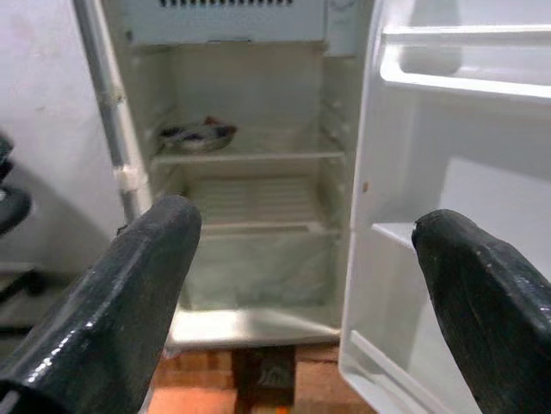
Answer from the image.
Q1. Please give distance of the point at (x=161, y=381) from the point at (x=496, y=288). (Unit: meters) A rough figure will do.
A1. Estimated: 0.95 m.

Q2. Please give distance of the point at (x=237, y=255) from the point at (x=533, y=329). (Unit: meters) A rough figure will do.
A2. Estimated: 0.75 m.

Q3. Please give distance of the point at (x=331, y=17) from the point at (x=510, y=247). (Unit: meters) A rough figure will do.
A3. Estimated: 0.59 m.

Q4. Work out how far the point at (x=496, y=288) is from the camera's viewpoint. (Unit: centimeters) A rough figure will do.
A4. Around 7 cm.

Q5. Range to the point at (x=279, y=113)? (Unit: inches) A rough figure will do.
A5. It's roughly 35 in from the lens.

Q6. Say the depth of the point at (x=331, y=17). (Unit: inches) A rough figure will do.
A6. Somewhere near 22 in.

